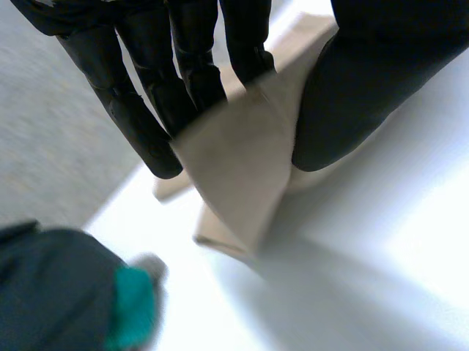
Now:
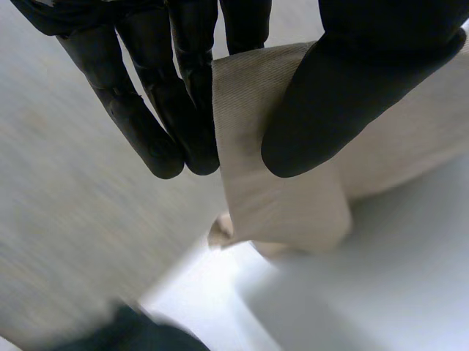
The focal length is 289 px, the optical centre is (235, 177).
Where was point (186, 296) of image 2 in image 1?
[108, 233]
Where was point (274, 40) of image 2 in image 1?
out of view
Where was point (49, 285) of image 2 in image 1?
out of view
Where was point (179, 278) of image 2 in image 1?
[101, 221]
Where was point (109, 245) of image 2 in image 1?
[19, 196]
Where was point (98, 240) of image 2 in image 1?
[5, 192]
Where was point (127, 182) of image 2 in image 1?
[30, 127]
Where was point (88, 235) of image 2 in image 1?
out of view
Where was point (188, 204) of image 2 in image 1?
[105, 149]
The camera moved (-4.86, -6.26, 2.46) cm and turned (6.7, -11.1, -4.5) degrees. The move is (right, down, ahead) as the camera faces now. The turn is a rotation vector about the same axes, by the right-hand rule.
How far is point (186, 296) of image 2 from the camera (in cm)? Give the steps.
In image 1: (108, 233)
Lens distortion: small
Without the rotation = (108, 233) rotated by (-6.7, 11.1, 4.5) degrees = (163, 256)
Shift in y = 256 - 296 = -40 px
Pixels from centre = 256 - 177 = 79 px
Depth = (focal length * move down - pixels from centre * move ahead) / shift = (289 * (-6.26) - 79 * 2.46) / (-40) = (-1809.14 - 194.34) / (-40) = -2003.48 / (-40) = 50.1 cm
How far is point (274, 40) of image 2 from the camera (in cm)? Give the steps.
In image 1: out of view, so can't triangulate
Depth by eye ≈ 67.2 cm
